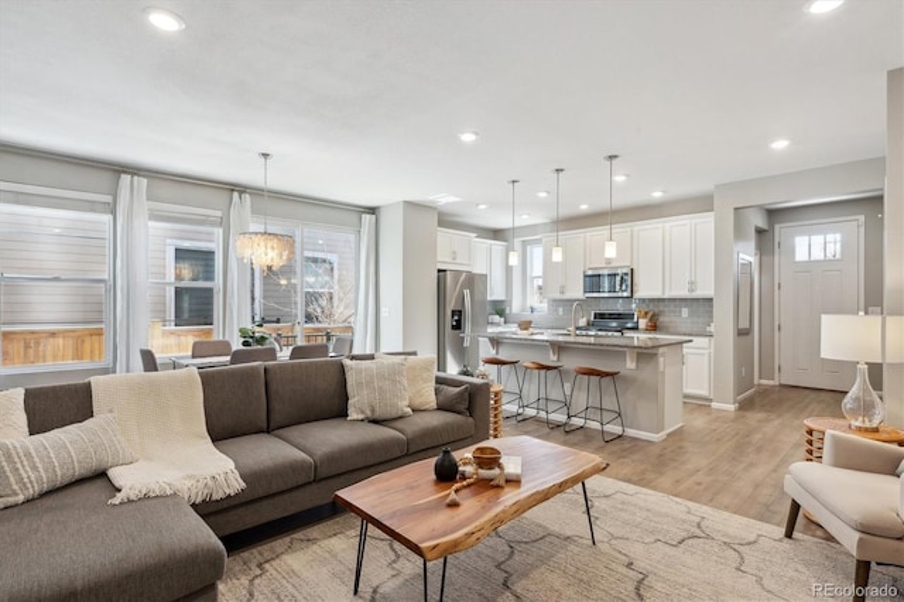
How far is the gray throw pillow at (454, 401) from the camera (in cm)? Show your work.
Opposite edges: (436, 399), (469, 399)
Actual size ≈ 25.2 cm
Size in the image = 469 - 436 = 33 px
Focal length ≈ 460 px
Depth = focal length × actual size / size in the image = 460 × 25.2 / 33 = 351.3 cm
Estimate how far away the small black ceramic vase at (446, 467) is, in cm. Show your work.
Opposite edges: (446, 446), (446, 482)
Actual size ≈ 16.7 cm
Size in the image = 482 - 446 = 36 px
Depth = focal length × actual size / size in the image = 460 × 16.7 / 36 = 213.4 cm
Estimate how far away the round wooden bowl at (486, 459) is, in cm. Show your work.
Opposite edges: (471, 457), (502, 457)
Actual size ≈ 14.2 cm
Size in the image = 502 - 471 = 31 px
Depth = focal length × actual size / size in the image = 460 × 14.2 / 31 = 210.7 cm
